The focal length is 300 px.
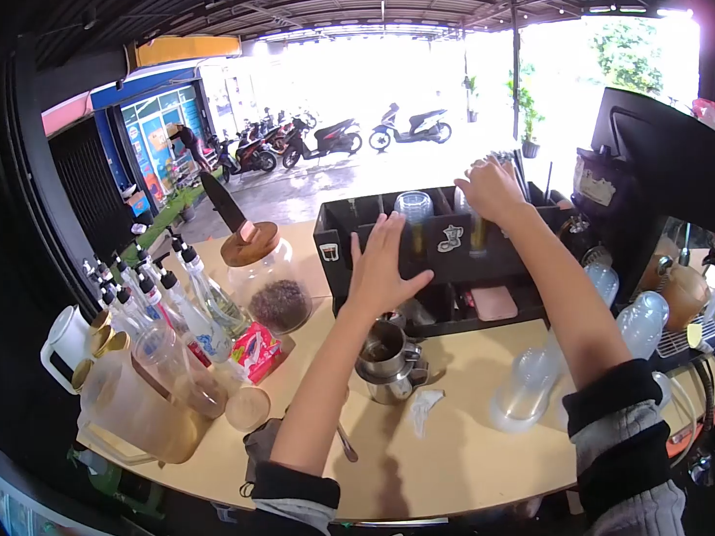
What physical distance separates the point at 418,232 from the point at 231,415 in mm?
483

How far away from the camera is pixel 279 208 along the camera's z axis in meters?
4.336

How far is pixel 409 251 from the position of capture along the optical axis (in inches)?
19.25

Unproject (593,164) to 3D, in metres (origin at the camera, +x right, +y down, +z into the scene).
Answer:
(0.336, -0.160, 0.317)

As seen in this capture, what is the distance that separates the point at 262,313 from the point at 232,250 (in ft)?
0.503

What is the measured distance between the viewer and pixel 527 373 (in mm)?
313

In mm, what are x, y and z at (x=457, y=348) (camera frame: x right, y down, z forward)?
(182, 149, 517)

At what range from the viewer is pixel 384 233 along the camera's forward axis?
410 millimetres

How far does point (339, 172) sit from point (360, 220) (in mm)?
4824

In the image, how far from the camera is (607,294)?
311 millimetres

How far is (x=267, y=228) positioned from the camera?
0.562 meters

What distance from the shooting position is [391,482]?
35.6 centimetres

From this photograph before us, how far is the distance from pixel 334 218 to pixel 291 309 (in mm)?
211

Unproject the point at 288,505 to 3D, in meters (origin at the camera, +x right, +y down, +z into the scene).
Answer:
(-0.074, 0.219, 0.210)

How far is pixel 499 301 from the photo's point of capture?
0.525 metres

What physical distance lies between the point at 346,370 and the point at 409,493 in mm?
224

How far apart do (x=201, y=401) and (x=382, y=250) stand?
464 millimetres

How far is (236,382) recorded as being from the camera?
55.4 centimetres
